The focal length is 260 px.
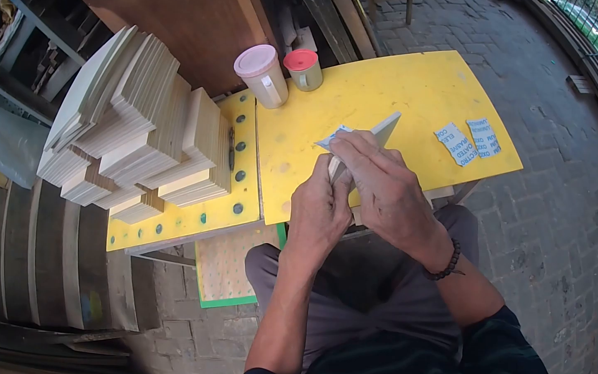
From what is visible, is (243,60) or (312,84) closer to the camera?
(243,60)

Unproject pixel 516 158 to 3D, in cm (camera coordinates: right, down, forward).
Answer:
(48.2, -7.7, 41.4)

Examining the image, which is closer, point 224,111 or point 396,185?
point 396,185

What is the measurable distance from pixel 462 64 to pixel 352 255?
0.827 m

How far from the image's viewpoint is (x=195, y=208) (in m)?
0.595

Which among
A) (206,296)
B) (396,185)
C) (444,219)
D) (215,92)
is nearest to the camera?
(396,185)

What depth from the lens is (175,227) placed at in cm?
58.9

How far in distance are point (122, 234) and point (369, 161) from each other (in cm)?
74.3

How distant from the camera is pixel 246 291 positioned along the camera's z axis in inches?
33.01

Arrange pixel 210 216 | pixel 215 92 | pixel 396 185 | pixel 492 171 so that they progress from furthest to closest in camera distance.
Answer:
pixel 215 92
pixel 210 216
pixel 492 171
pixel 396 185

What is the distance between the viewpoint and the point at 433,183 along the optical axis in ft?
1.509

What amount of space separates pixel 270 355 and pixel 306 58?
23.97 inches

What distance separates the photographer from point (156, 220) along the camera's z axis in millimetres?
617

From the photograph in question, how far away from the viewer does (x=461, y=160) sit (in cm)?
45.4

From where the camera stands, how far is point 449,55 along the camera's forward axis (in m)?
0.567

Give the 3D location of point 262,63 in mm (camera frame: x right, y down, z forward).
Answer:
(-82, -268, 503)

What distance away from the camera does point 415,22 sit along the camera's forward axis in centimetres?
135.0

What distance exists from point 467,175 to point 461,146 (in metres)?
0.071

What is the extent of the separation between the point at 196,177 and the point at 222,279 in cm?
51.7

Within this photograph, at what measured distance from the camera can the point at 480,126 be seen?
46.7 cm

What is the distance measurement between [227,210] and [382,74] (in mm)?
509

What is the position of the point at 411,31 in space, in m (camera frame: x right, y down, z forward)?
(0.699, -1.035, 1.320)

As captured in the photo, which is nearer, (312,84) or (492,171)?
(492,171)
